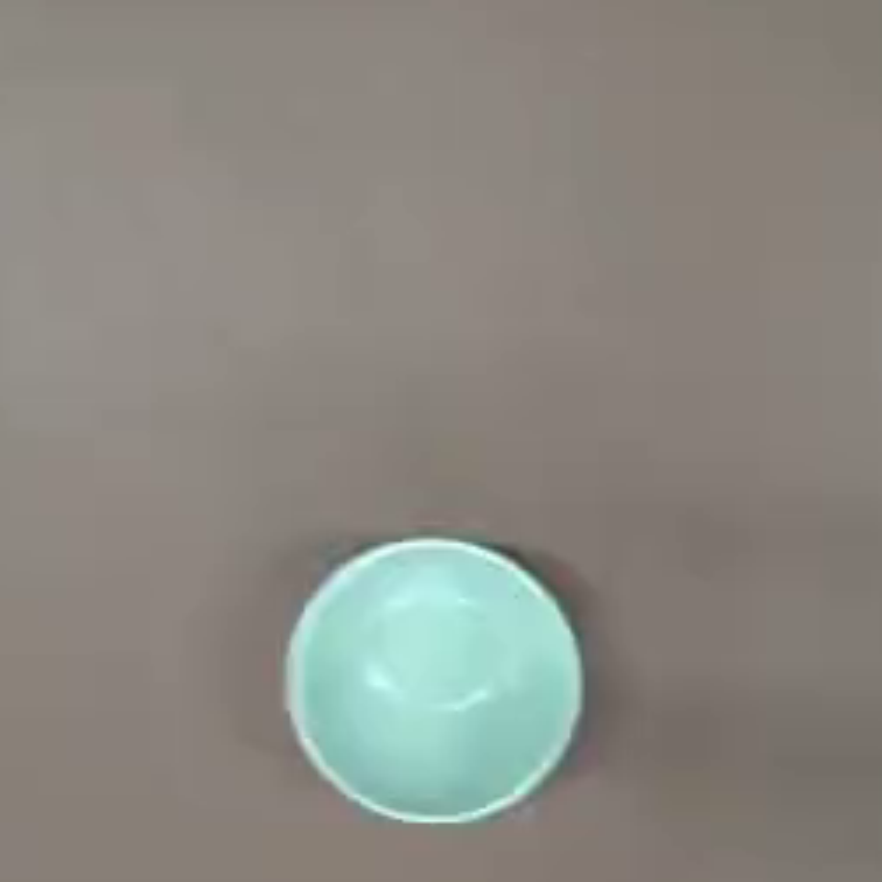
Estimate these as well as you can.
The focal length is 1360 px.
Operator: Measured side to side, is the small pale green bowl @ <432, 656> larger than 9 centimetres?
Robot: yes
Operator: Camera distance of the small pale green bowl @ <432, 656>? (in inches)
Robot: About 23.7 inches from the camera.
